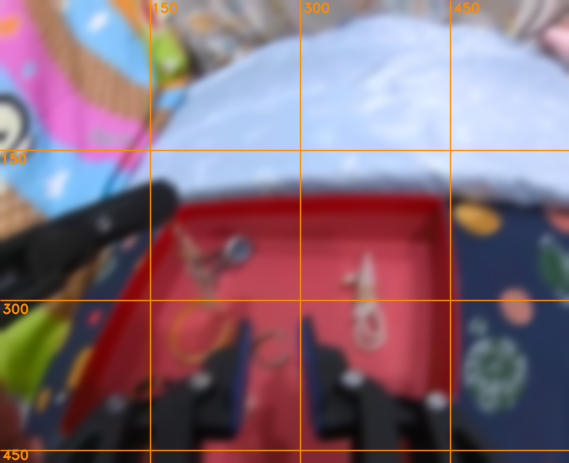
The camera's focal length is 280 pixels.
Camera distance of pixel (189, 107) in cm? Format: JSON {"estimate_cm": 57.7}
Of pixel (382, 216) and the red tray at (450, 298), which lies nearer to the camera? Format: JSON {"estimate": "red tray at (450, 298)"}
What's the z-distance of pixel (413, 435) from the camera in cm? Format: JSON {"estimate_cm": 6.0}
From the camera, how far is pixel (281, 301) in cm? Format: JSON {"estimate_cm": 21.2}
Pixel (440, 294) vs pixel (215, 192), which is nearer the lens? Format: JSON {"estimate": "pixel (440, 294)"}
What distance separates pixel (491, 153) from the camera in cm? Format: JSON {"estimate_cm": 21.5}
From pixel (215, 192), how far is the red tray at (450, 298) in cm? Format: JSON {"estimate_cm": 24.8}
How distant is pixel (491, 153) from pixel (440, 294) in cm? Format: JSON {"estimate_cm": 17.0}
